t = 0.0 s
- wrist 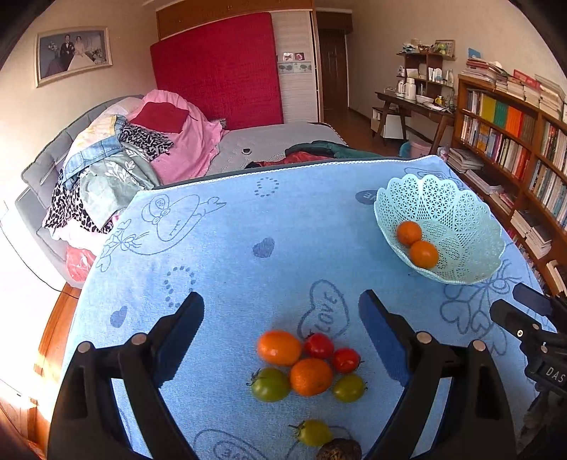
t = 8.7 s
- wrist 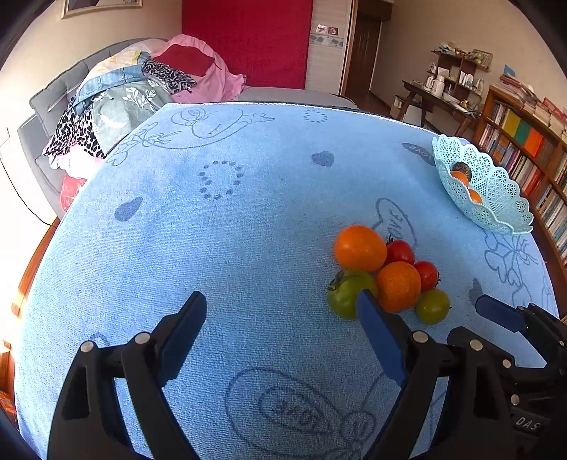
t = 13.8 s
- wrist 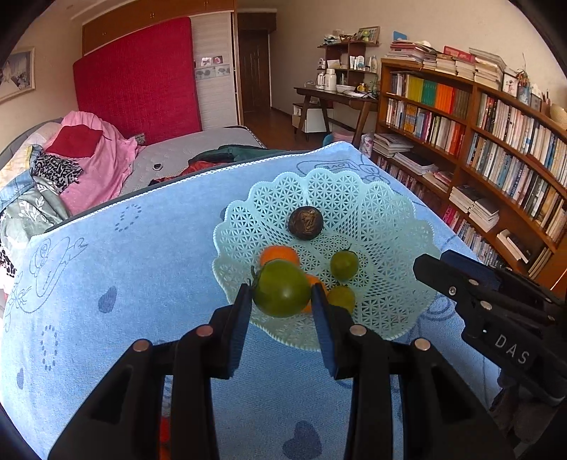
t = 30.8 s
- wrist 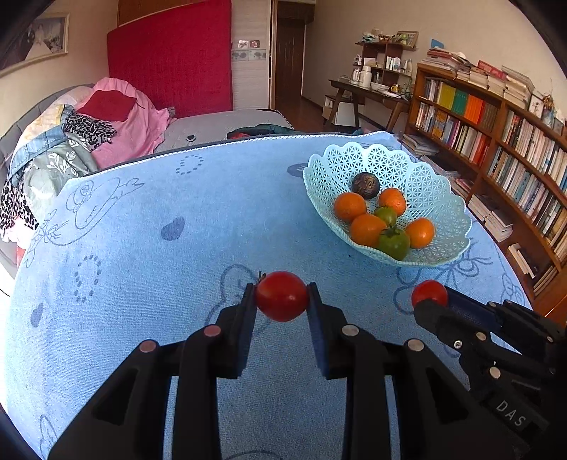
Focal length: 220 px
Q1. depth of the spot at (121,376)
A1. 4.7 cm

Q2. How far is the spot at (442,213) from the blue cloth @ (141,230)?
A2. 39.3 cm

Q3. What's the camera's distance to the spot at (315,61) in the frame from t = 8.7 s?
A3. 236.8 cm

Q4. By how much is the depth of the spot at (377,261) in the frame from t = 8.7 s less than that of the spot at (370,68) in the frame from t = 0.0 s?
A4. 264.2 cm

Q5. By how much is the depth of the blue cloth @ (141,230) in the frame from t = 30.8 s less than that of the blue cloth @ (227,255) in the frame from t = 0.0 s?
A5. 6.9 cm

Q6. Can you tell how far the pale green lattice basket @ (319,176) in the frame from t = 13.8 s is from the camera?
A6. 26.9 cm

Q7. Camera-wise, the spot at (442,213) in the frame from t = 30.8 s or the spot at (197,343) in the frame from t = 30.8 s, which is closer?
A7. The spot at (197,343) in the frame from t = 30.8 s

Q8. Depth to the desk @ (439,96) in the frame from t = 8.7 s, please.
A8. 140.9 cm

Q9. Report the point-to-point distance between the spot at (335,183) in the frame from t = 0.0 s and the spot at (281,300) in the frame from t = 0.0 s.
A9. 27.2 cm

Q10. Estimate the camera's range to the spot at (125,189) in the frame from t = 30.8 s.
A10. 28.6 cm

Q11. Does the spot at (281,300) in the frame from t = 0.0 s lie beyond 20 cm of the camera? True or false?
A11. True

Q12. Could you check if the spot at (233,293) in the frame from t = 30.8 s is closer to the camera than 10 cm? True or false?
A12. False

